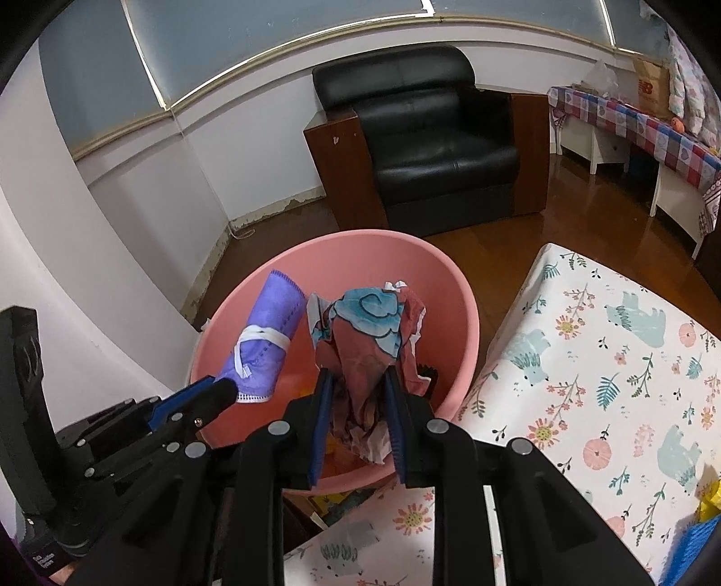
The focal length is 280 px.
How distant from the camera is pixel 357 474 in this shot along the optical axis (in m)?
0.11

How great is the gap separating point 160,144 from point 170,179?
0.23 m

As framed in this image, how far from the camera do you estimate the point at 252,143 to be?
52.25 inches

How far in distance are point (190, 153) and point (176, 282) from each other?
840mm

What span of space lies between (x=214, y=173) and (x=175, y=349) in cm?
118.7

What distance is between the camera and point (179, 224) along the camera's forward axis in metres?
1.18

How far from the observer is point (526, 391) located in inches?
5.80

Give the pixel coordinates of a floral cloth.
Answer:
(609, 361)

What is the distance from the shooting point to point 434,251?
0.20 meters

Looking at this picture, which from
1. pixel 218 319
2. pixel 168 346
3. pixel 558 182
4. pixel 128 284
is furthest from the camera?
pixel 558 182

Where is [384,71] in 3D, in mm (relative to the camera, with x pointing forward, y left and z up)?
(958, -122, 1111)

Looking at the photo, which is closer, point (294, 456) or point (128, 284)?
point (294, 456)

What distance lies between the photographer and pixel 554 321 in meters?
0.17

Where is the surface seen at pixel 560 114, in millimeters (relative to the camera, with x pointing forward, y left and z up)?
(1112, -1319, 1254)

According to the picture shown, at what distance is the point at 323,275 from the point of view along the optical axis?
28.1 cm

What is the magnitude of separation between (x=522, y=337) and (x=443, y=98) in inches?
52.48

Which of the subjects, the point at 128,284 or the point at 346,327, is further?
the point at 128,284

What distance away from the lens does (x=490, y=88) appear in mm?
783
